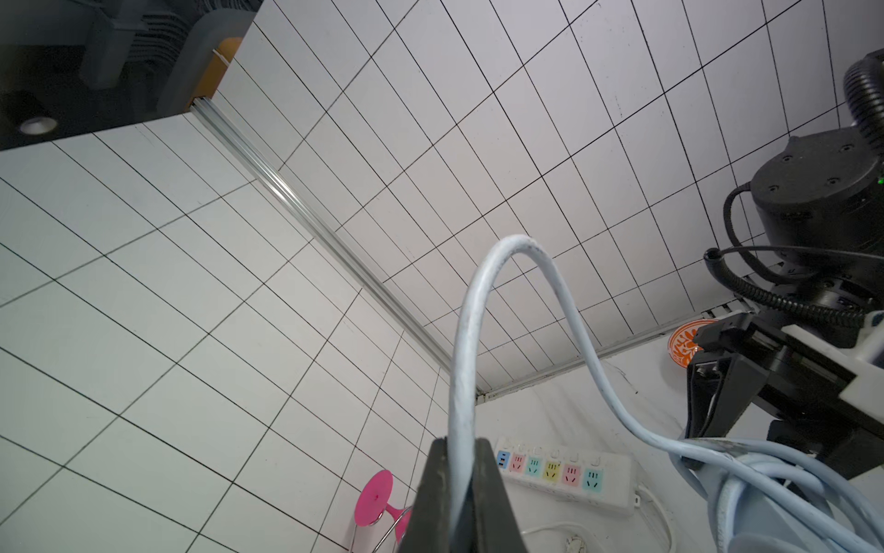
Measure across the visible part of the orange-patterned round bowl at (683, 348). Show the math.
Real size ≈ 9.4 cm
Opposite edges: (672, 359), (703, 319)
Size in the image = √((703 − 672)² + (359 − 319)²) = 51 px
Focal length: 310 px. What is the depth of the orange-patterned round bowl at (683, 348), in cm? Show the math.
Distance from the camera = focal length × real size / size in the image = 310 × 9.4 / 51 = 57.1 cm
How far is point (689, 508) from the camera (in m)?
0.463
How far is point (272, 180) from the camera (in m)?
0.655
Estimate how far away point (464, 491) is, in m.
0.075
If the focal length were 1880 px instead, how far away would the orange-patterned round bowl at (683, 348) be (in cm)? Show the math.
Distance from the camera = focal length × real size / size in the image = 1880 × 9.4 / 51 = 346.5 cm
